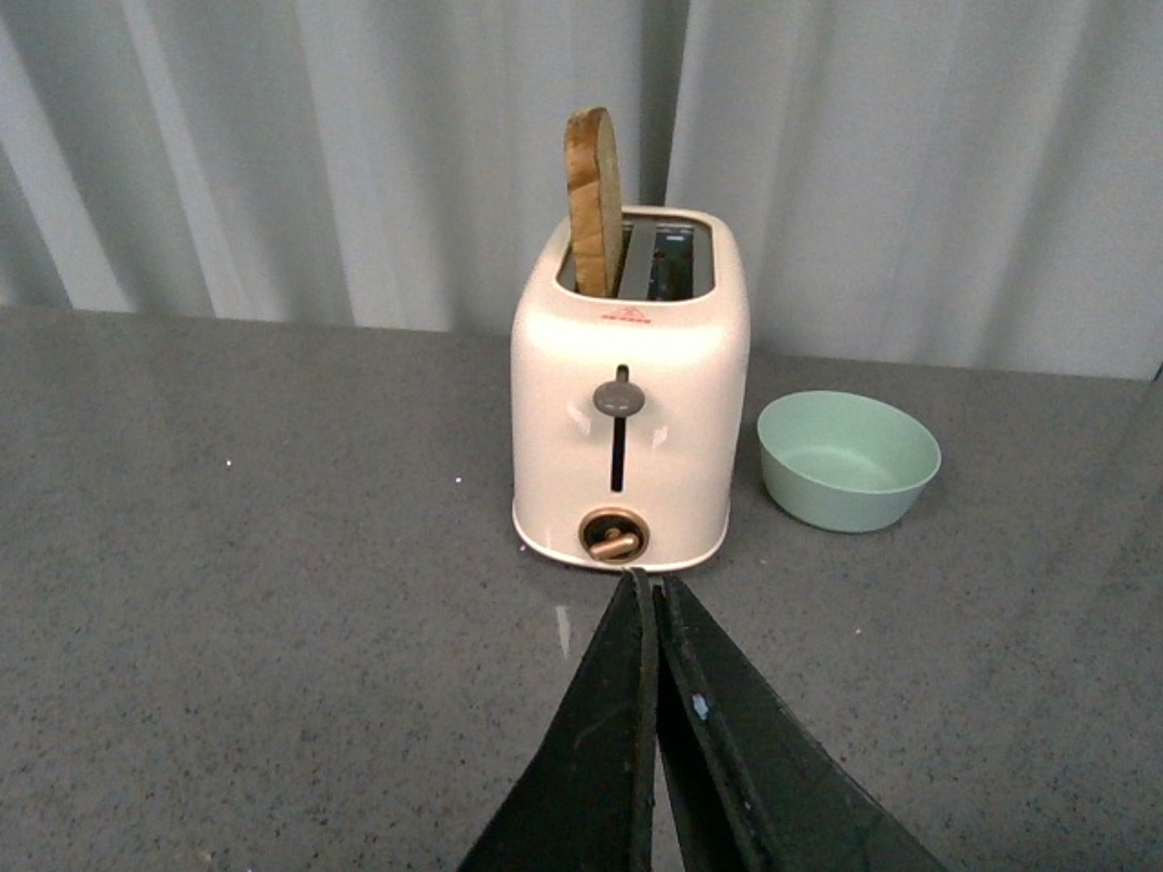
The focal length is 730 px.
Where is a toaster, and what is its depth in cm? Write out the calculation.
Position in the image: (631, 376)
Edge pixels: (513, 388), (744, 388)
Apparent size = 744 - 513 = 231 px
Actual size ≈ 11.8 cm
Distance = focal length · actual size / apparent size = 730 · 11.8 / 231 = 37.3 cm
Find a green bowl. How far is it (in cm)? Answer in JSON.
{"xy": [849, 462], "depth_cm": 53.4}
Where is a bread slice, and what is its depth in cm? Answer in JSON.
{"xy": [591, 153], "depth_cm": 37.6}
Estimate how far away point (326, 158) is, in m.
0.627
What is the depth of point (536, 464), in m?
0.391
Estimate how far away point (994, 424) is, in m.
0.593
